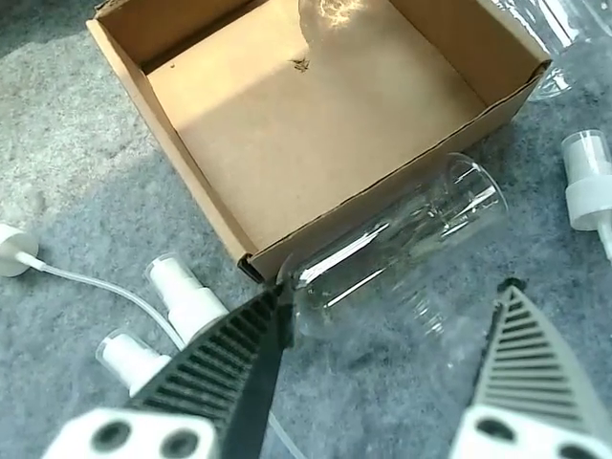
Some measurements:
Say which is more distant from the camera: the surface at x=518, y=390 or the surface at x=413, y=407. the surface at x=413, y=407
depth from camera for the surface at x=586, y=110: 21.4 centimeters
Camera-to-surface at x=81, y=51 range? 26.2 centimeters
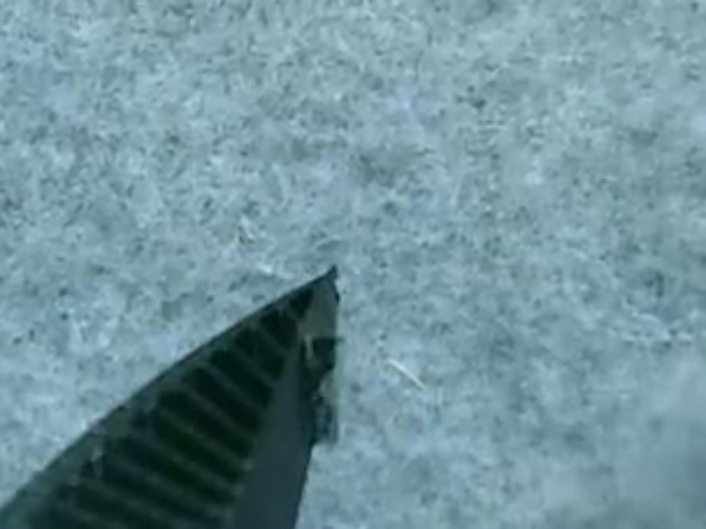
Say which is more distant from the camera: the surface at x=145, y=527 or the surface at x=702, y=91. the surface at x=702, y=91
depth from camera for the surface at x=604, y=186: 14.1 centimeters
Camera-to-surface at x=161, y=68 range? 15.8 centimeters
